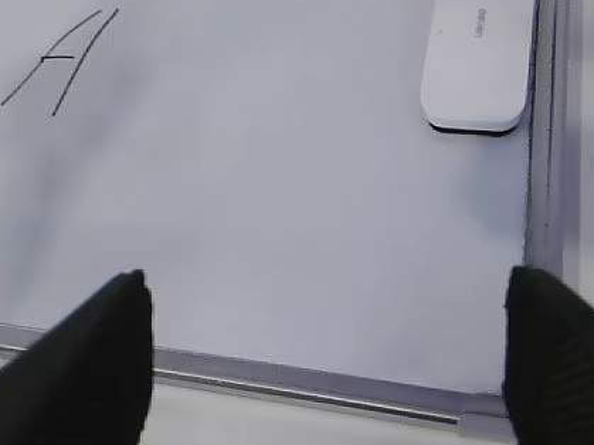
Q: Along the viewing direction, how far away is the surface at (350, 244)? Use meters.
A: Roughly 0.405 m.
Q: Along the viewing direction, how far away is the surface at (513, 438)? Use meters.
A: Roughly 0.330 m.
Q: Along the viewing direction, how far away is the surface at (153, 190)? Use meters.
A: Roughly 0.450 m.
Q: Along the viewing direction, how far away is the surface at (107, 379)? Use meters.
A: Roughly 0.103 m.
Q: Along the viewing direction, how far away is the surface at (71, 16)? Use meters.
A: Roughly 0.538 m.
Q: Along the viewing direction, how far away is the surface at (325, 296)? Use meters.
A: Roughly 0.394 m.
